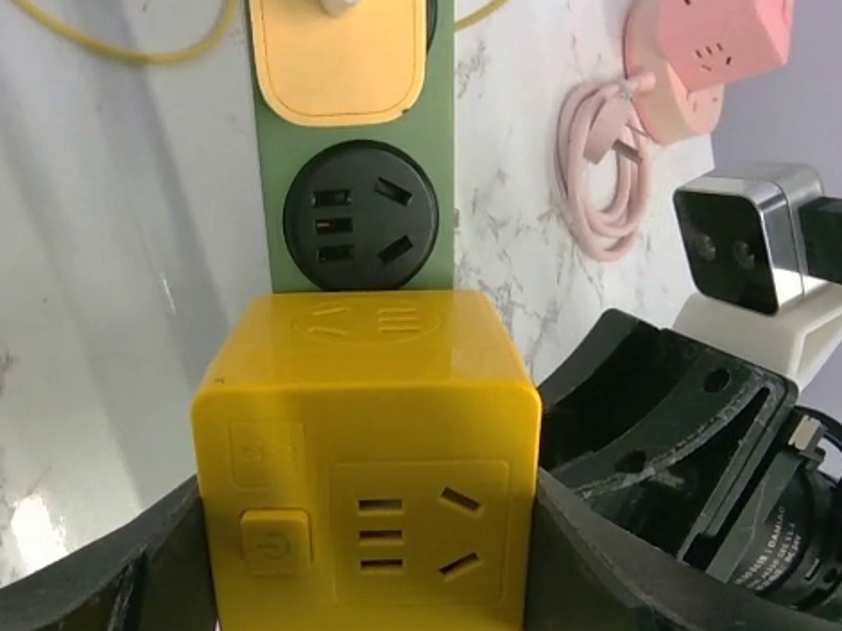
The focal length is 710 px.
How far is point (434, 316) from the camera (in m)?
0.15
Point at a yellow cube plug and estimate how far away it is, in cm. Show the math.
Position in the image: (366, 477)
Endpoints: (199, 484), (536, 476)
Apparent span = √((536 − 199)² + (484 − 476)²) = 337 px
Physical span ≈ 5.8 cm
Distance from the camera = focal length × physical span ÷ apparent span = 710 × 5.8 ÷ 337 = 12.2 cm
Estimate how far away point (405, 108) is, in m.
0.15
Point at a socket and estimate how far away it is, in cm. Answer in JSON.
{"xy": [360, 216], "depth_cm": 16.9}
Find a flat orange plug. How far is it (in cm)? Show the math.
Position in the image: (337, 34)
Endpoints: (253, 45), (427, 45)
Apparent span = 427 − 253 = 174 px
Physical span ≈ 3.5 cm
Distance from the camera = focal length × physical span ÷ apparent span = 710 × 3.5 ÷ 174 = 14.3 cm
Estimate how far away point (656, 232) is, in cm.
49.8
